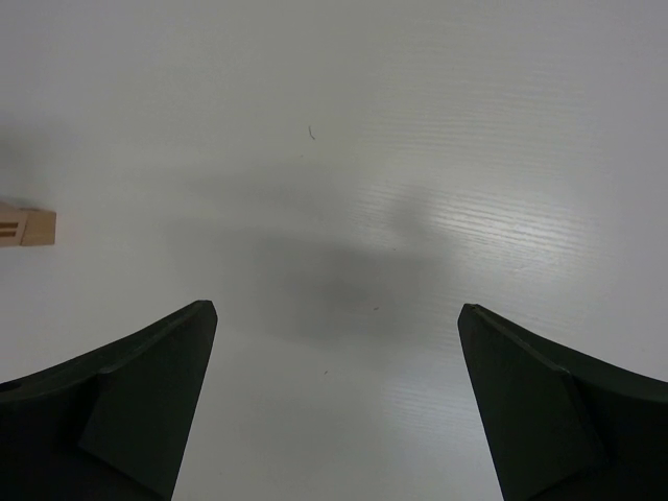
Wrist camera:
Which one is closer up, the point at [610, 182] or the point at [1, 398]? The point at [1, 398].
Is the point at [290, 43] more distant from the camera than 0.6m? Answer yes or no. No.
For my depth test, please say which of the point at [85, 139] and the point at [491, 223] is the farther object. The point at [85, 139].
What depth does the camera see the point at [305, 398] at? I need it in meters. 0.338m.
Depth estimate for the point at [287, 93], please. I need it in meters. 0.320m.
